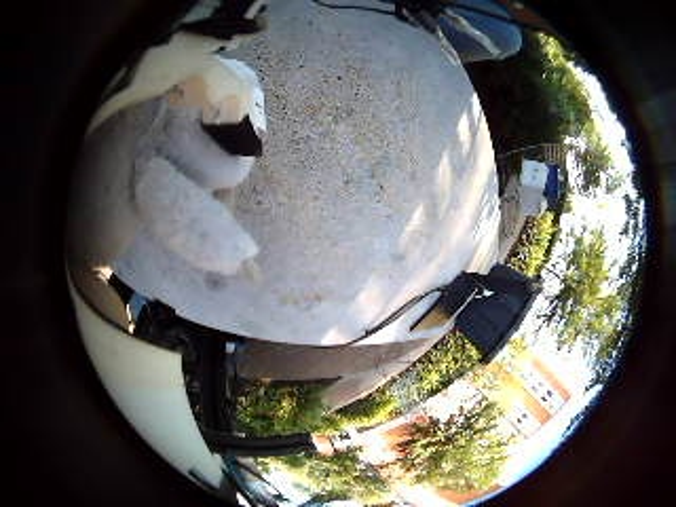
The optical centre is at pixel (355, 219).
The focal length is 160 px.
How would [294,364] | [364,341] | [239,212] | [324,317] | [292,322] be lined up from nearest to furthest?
[239,212]
[292,322]
[324,317]
[364,341]
[294,364]

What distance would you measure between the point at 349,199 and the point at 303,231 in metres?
0.059

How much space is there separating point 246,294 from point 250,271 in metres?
0.038

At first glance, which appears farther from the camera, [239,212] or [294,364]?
[294,364]

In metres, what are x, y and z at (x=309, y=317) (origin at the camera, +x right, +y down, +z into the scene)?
(-0.070, 0.131, 0.227)

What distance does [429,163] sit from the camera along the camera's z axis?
19.4cm

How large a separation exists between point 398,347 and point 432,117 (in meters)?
2.499

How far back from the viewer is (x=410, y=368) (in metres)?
3.055

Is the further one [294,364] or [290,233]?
[294,364]

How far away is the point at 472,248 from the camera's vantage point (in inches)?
15.36

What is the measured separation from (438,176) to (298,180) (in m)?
0.195

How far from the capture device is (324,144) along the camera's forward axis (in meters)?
0.131

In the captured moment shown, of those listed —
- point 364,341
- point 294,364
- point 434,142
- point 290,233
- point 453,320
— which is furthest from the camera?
point 294,364

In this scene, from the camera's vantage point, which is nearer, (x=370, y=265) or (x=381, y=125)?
(x=381, y=125)

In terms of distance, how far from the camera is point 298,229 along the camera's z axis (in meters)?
0.157

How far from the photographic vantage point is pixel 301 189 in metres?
0.141

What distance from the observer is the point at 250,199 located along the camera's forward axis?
0.408ft

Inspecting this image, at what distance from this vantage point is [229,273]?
143 millimetres

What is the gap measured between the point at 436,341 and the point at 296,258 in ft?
13.799

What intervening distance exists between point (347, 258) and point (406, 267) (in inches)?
4.85

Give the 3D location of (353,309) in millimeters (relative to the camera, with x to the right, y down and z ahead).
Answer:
(-1, 131, 261)

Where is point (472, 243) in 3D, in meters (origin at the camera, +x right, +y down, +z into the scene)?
(0.327, 0.028, 0.379)

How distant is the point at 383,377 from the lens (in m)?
2.582
